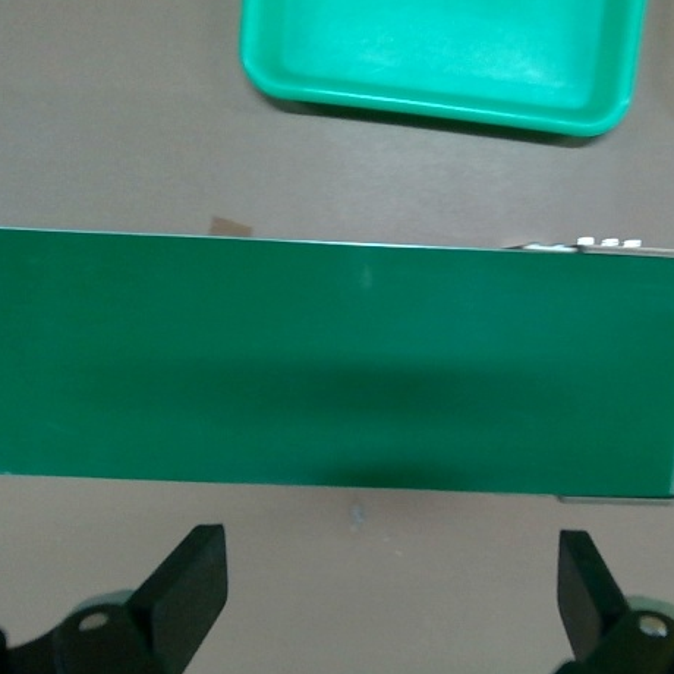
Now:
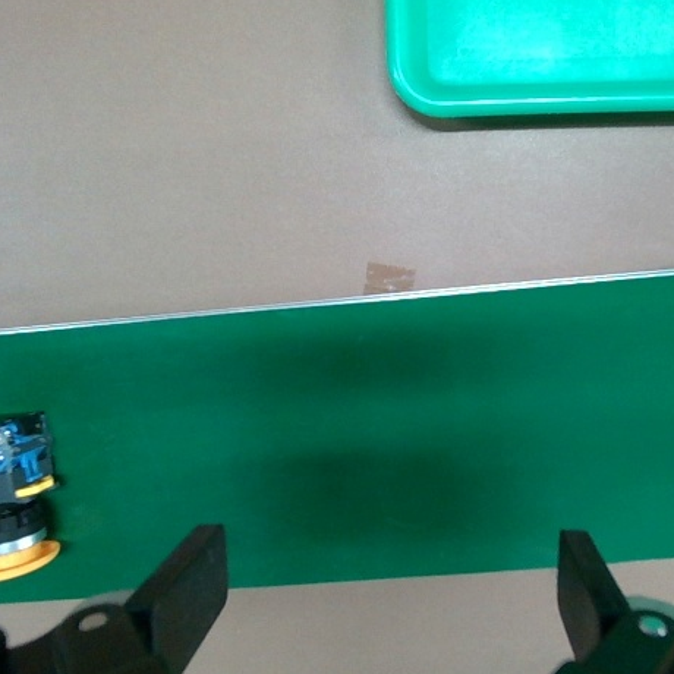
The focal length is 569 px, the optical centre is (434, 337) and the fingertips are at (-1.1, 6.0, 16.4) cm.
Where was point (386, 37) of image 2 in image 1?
[240, 25]
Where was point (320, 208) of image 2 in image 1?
[175, 163]
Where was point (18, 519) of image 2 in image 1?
out of view
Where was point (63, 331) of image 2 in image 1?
out of view
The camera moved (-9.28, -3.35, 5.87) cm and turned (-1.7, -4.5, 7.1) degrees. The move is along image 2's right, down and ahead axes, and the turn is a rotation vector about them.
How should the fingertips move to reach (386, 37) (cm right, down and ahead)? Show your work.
In image 1: (240, 25)
Lens distortion: small
Without the rotation = (240, 25) rotated by (1.7, 4.5, -7.1) degrees = (249, 35)
Parallax in x = 249 - 386 = -137 px
Pixels from centre = 249 - 434 = -185 px
Depth = (focal length * move right - pixels from centre * move ahead) / parallax = (569 * (-9.28) - (-185) * 5.87) / (-137) = (-5280.32 - (-1085.95)) / (-137) = -4194.37 / (-137) = 30.6 cm
Right of the camera ~ -2.6 cm
Down from the camera ~ -16.3 cm
Offset = (right, down, depth) - fingertips = (-2.6, -16.3, 30.6) - (-1.1, 6.0, 16.4) = (-1.5, -22.3, 14.2) cm
Between the fingers? no
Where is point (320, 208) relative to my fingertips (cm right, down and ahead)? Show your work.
In image 1: (175, 163)
Lens distortion: small
Without the rotation = (175, 163) rotated by (1.7, 4.5, -7.1) degrees = (205, 180)
Parallax in x = 205 - 320 = -115 px
Pixels from centre = 205 - 434 = -229 px
Depth = (focal length * move right - pixels from centre * move ahead) / parallax = (569 * (-9.28) - (-229) * 5.87) / (-115) = (-5280.32 - (-1344.23)) / (-115) = -3936.09 / (-115) = 34.2 cm
Right of the camera = (x - centre x) * depth / focal length = (320 - 434) * 34.2 / 569 = -6.9 cm
Down from the camera = (y - centre y) * depth / focal length = (208 - 337) * 34.2 / 569 = -7.8 cm
Offset = (right, down, depth) - fingertips = (-6.9, -7.8, 34.2) - (-1.1, 6.0, 16.4) = (-5.8, -13.8, 17.8) cm
Between the fingers? no
